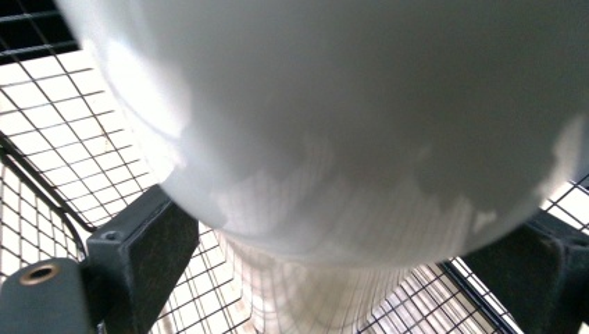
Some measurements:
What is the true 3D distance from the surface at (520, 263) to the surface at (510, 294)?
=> Roughly 9mm.
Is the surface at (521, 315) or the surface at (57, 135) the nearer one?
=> The surface at (521, 315).
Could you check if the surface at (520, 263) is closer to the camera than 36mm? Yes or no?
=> No.
